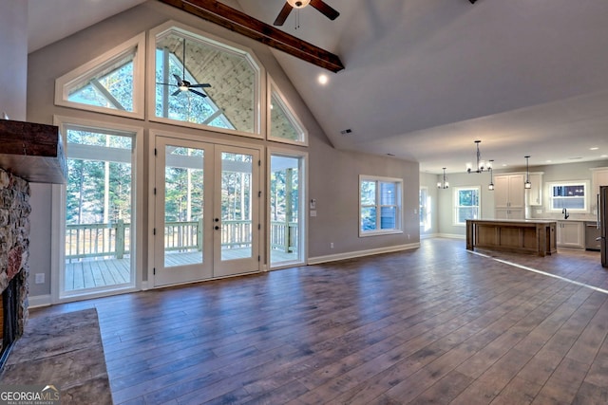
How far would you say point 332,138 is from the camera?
670 centimetres

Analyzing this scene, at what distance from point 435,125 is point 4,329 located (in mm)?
5827

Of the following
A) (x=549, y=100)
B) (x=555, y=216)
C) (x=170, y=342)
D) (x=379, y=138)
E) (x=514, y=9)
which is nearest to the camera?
(x=170, y=342)

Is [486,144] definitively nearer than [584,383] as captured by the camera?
No

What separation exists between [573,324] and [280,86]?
568cm

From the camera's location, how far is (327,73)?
5.46m

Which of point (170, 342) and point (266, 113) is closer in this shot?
point (170, 342)

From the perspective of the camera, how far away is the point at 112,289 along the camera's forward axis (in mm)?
4203

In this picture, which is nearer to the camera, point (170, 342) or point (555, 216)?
point (170, 342)

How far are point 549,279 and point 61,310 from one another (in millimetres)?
7137

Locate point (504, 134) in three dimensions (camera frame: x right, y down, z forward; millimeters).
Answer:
(3765, -1282, 5621)

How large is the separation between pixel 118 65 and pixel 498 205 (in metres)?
11.3

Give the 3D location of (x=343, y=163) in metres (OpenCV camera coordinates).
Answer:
(0.94, -0.92, 7.12)

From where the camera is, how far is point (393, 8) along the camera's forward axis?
158 inches

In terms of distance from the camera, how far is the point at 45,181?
258 centimetres

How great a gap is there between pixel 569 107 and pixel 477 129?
133 cm

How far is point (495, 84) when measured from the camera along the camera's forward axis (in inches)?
161

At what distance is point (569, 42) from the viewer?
10.9 ft

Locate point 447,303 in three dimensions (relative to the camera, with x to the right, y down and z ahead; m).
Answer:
(1.81, 1.28, 3.78)

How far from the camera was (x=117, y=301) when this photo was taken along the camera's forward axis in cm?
391

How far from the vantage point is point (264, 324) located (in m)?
3.15

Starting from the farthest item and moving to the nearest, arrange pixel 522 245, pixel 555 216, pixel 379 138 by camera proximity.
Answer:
pixel 555 216
pixel 522 245
pixel 379 138

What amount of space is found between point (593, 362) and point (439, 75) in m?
3.71
